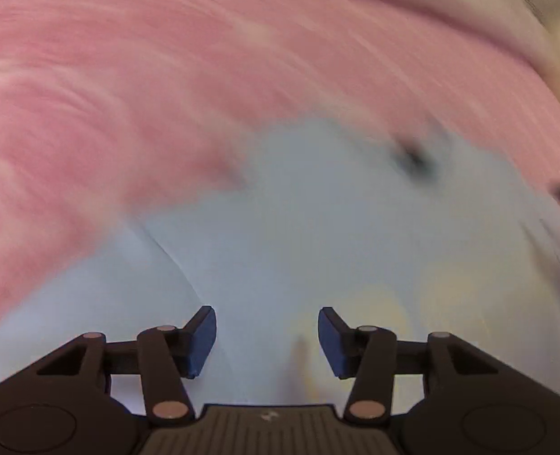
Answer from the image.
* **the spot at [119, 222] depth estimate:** 18.6 cm
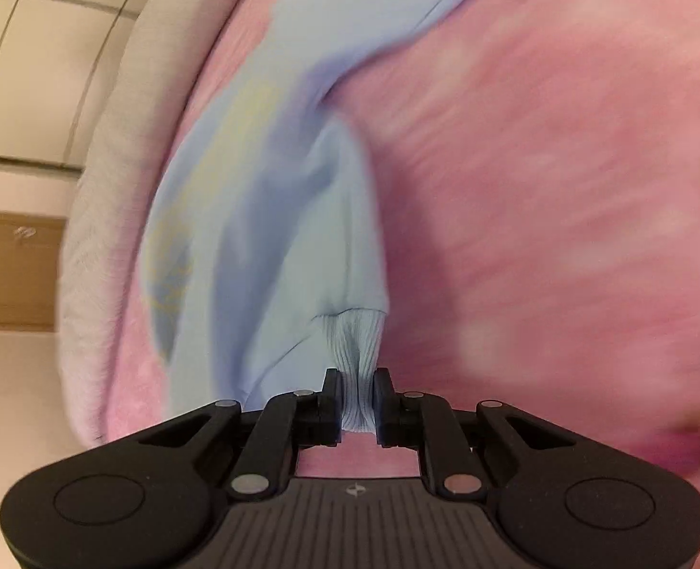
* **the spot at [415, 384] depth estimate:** 20.4 cm
